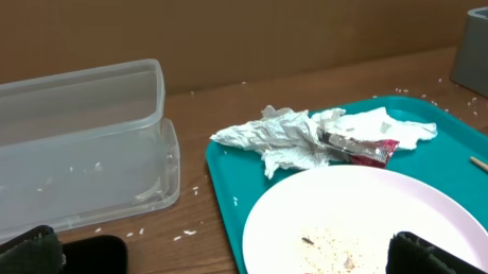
Operator: How far past the fingertips, in the pointing direction, is the tray seen at (230, 184)?
[1] 23.8 centimeters
[2] 12.3 centimeters
[3] 88.3 centimeters
[4] 45.8 centimeters
Robot: 1
Operator: Exercise: find the lateral displacement from the fingertips to the tray seen at (230, 184). Use centimeters.
Robot: Right 0.6 centimeters.
